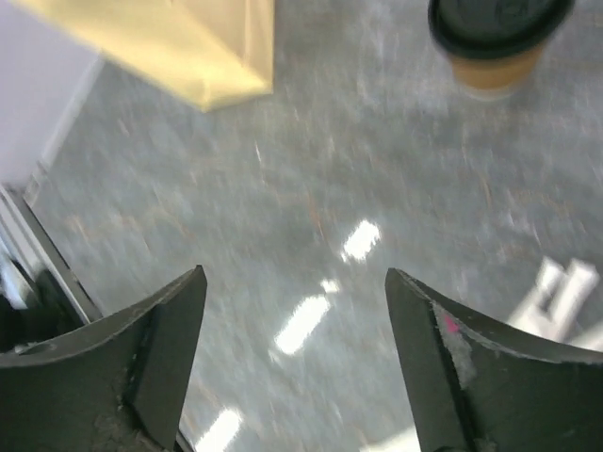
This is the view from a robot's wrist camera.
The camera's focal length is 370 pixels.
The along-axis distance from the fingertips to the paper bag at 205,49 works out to 11.1in.
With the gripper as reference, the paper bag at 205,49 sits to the left.
